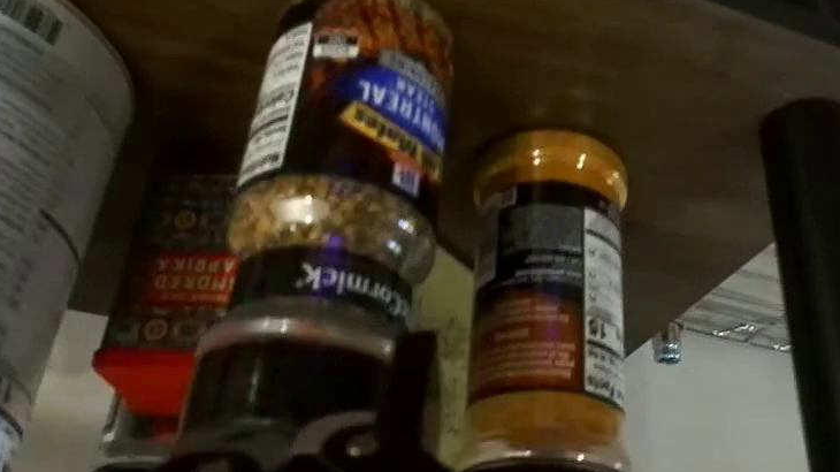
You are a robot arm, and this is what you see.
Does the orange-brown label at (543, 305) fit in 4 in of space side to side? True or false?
True
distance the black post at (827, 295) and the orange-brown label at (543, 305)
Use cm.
Close to 8.4 cm.
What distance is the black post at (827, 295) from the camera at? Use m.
0.241 m or so.
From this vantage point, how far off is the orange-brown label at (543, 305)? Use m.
Approximately 0.265 m.
